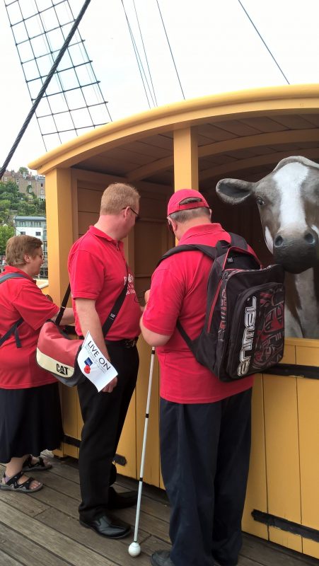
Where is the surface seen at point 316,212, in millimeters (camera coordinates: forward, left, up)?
(2295, -841, 377)

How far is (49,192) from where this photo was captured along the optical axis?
3471mm

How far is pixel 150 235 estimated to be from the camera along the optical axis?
4617 millimetres

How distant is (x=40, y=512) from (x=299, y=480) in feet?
5.03

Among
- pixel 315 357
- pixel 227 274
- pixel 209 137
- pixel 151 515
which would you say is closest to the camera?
pixel 227 274

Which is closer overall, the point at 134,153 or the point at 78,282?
the point at 78,282

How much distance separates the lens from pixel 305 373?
6.83ft

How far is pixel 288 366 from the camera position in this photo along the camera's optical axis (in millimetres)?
2139

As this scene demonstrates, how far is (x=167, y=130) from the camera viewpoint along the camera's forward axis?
266 cm

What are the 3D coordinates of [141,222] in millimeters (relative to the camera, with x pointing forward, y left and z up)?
(4473, 185, 631)

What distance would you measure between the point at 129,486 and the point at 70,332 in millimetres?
1153

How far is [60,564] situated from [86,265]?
147cm

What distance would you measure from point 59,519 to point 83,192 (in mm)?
2413

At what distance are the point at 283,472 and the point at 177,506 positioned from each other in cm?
64

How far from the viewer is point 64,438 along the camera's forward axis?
3307 millimetres

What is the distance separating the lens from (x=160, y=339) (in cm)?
178

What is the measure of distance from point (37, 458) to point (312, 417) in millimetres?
2179

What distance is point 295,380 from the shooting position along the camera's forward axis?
6.96ft

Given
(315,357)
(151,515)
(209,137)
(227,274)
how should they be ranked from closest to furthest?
(227,274) → (315,357) → (151,515) → (209,137)

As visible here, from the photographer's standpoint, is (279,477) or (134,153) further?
(134,153)

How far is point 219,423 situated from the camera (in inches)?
72.6

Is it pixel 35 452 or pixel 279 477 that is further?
pixel 35 452

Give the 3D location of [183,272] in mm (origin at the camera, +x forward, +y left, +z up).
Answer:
(1759, -99, 45)
